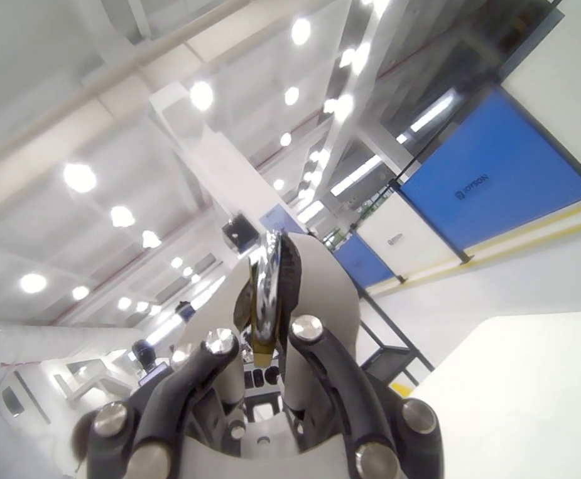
In this photo, of point [264, 213] and point [495, 305], the one closer to the camera is point [495, 305].
The distance between the lens and point [495, 177] is 2.30 m.
Looking through the camera, point [380, 14] is about 3.60 m away.
Of the two, point [450, 276] and point [239, 138], the farther is point [239, 138].
Measured from the camera, point [519, 3] is 4.07 m away.
